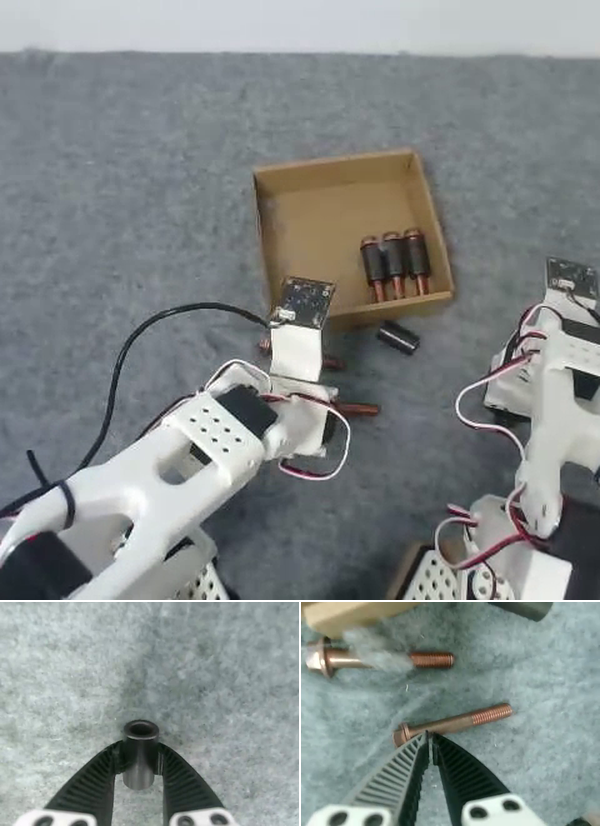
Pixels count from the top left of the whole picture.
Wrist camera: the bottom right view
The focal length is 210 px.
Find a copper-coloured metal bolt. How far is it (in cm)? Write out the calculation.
Location: (453, 723)
Edges: (392, 736), (511, 706)
Apparent size = √((511 − 392)² + (736 − 706)²) = 123 px
Real size ≈ 7.4 cm
Depth = focal length × real size ÷ apparent size = 210 × 7.4 ÷ 123 = 12.6 cm
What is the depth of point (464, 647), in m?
0.126
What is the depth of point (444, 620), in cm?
12.3
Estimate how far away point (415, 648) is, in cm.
12.3
